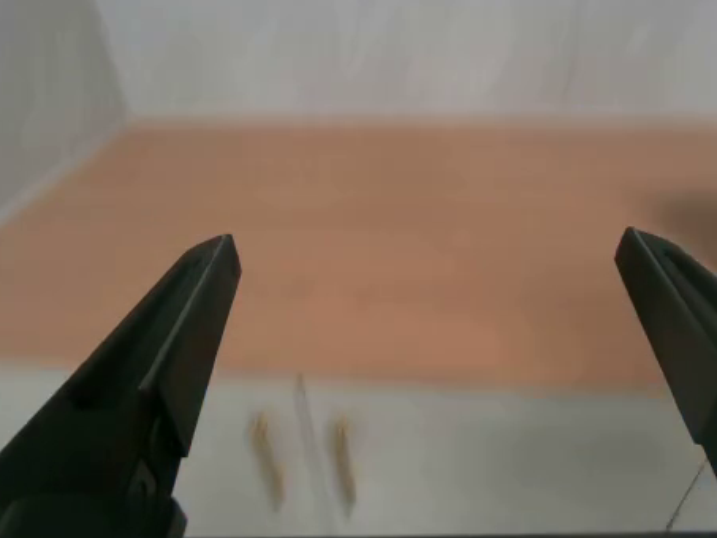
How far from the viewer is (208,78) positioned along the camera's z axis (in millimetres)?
898

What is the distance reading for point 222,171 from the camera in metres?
0.743

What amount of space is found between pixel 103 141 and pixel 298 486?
0.646 m

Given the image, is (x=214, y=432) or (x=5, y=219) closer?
(x=214, y=432)

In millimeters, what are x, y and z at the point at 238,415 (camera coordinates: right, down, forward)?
(-110, 134, 477)

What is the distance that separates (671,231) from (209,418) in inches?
20.58

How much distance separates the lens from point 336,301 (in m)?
0.493

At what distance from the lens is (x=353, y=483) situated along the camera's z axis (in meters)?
0.549

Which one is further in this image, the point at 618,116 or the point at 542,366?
the point at 618,116

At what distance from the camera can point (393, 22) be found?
801 mm

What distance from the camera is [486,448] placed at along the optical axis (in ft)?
1.571

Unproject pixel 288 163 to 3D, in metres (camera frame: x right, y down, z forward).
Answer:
(-0.100, -0.155, 0.755)

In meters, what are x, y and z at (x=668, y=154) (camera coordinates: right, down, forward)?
(0.453, -0.168, 0.712)

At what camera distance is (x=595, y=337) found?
429mm

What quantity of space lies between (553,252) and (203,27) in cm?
67.0

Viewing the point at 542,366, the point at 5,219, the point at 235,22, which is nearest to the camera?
the point at 542,366

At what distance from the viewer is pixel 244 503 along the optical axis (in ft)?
1.987

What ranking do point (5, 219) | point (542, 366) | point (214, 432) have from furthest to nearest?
point (5, 219) → point (214, 432) → point (542, 366)

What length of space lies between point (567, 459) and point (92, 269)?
527 millimetres

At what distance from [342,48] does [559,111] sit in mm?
382

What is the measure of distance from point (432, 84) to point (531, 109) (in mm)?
175

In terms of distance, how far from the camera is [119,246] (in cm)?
59.9

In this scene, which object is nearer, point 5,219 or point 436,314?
point 436,314
